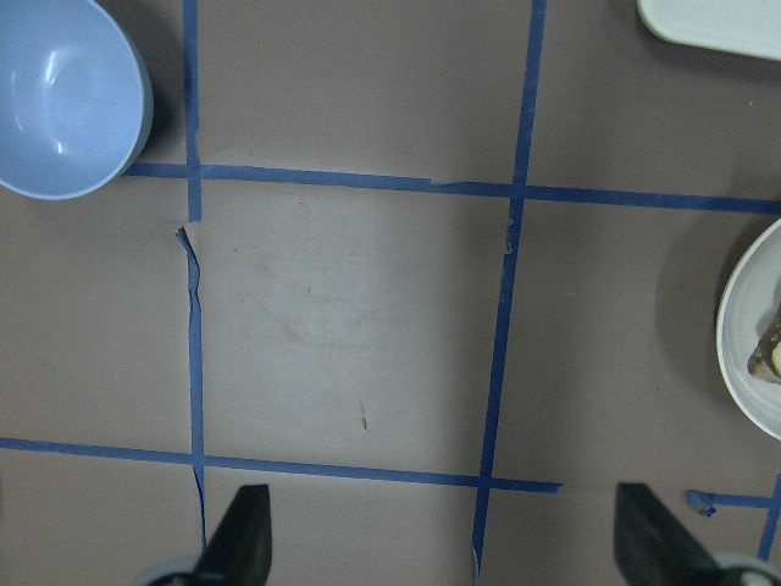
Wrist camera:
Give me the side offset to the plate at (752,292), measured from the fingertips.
9.8 inches right

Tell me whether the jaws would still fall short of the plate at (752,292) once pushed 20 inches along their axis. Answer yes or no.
No

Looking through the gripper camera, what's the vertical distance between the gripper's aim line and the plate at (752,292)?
1.2 inches up

